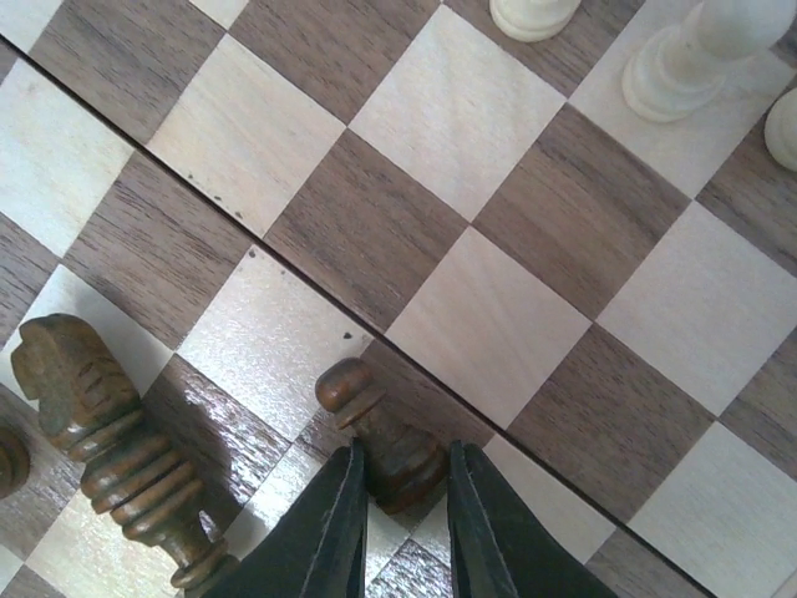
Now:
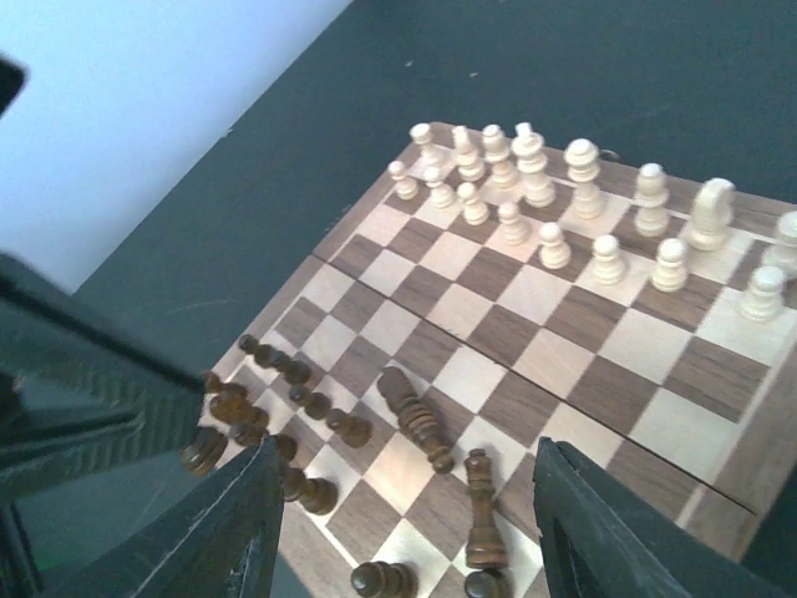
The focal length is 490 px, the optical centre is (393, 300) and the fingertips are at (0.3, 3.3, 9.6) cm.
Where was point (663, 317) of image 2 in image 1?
[764, 240]
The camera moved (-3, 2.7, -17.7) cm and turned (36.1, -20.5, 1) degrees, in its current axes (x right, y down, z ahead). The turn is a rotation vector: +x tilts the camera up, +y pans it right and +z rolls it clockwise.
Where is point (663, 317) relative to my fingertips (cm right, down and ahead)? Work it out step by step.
Match in image 1: (764, 240)
Lens distortion: small
Corrected for the turn = (764, 240) rotated by (-36.1, 20.5, -1) degrees = (1290, 624)
Shift in x = 1290 - 663 = 627 px
Pixels from centre = 1290 - 393 = 897 px
Depth = (focal length * move right - pixels from centre * move ahead) / shift = (490 * (-3) - 897 * (-17.7)) / 627 = (-1470 - (-15876.9)) / 627 = 14406.9 / 627 = 23.0 cm
Right of the camera = (x - centre x) * depth / focal length = (663 - 393) * 23.0 / 490 = 12.7 cm
Down from the camera = (y - centre y) * depth / focal length = (317 - 300) * 23.0 / 490 = 0.8 cm
From the fingertips = (right, down, depth) - fingertips = (12.7, 0.8, 23.0) - (0.3, 3.3, 9.6) = (12.4, -2.5, 13.4) cm
If I closed now, would that point be between the fingertips? no
